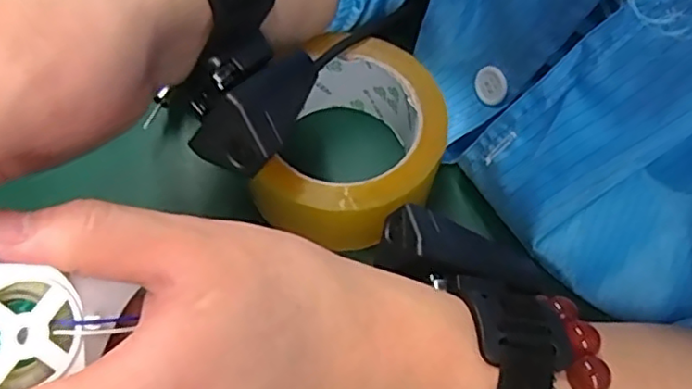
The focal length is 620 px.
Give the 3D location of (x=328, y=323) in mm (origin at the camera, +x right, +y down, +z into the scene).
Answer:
(-5, 39, 184)

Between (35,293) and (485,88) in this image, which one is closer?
(35,293)

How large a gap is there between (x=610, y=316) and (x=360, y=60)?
7.11 inches

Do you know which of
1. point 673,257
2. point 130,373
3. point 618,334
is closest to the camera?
point 130,373

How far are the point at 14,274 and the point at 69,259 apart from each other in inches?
0.54

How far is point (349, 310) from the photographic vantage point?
0.190 meters

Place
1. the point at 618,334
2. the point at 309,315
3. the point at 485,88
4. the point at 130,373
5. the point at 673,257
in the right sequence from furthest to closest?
the point at 485,88 > the point at 673,257 > the point at 618,334 > the point at 309,315 > the point at 130,373

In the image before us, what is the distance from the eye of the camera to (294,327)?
0.574 feet

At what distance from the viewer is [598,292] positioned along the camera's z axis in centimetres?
30.0

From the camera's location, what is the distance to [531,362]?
0.678ft

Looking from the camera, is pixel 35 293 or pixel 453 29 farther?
pixel 453 29

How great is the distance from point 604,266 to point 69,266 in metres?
0.235

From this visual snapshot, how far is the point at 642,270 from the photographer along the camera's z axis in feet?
0.961

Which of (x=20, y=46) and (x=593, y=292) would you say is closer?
(x=20, y=46)

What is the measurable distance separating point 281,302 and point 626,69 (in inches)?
5.85

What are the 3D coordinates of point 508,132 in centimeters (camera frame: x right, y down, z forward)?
(7.3, -2.8, 27.7)

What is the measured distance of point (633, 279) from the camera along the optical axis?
29.5 centimetres

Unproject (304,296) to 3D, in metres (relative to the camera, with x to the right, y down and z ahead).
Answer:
(-0.012, 0.030, 0.183)

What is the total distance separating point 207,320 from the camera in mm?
163

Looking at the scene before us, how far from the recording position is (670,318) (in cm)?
29.6

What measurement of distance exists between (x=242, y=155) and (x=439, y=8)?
0.128 metres

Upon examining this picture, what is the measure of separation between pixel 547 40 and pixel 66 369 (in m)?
0.227

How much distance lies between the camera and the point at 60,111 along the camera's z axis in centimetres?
16.5
